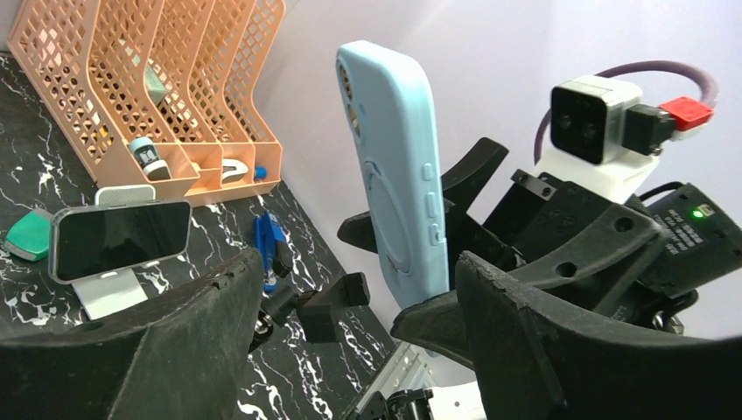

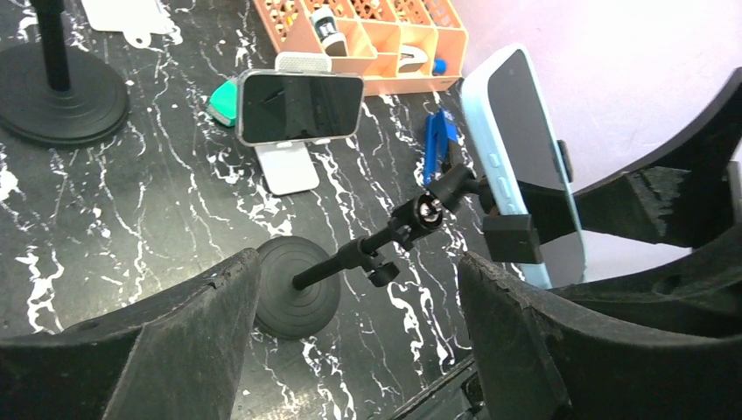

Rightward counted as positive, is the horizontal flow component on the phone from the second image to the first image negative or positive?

Negative.

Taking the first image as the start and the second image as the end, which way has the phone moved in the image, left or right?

Right.

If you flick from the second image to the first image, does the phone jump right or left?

Left.

